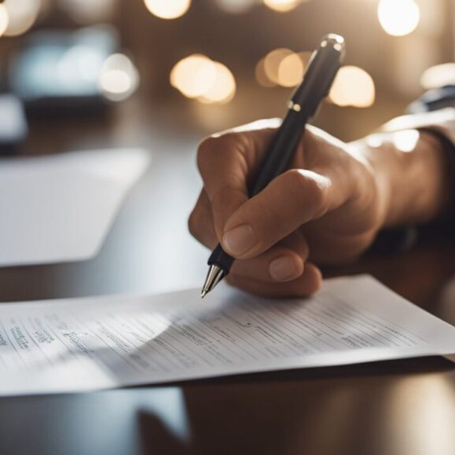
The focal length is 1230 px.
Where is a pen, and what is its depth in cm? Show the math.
Position in the image: (288, 135)
Opposite edges: (204, 295), (339, 36)
Size in pixels = sqrt((339 - 204)^2 + (295 - 36)^2) = 292 px
Real size ≈ 14.4 cm
Distance from the camera = focal length * real size / size in pixels = 1230 * 14.4 / 292 = 60.7 cm
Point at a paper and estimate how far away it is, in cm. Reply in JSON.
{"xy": [192, 336], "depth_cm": 51.7}
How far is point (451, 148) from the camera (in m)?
0.708
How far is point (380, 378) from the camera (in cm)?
47.8
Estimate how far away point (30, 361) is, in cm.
49.1
